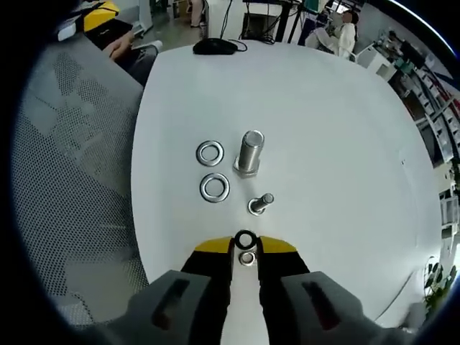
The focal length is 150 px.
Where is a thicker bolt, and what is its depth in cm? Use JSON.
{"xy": [249, 154], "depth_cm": 13.9}
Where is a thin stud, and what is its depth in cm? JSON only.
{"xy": [261, 203], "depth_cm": 13.1}
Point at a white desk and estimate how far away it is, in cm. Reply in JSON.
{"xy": [323, 129], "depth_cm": 22.7}
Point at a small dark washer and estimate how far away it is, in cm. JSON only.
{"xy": [245, 239], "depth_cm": 16.1}
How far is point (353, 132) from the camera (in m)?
0.237
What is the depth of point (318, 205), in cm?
18.2
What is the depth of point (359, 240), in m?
0.166
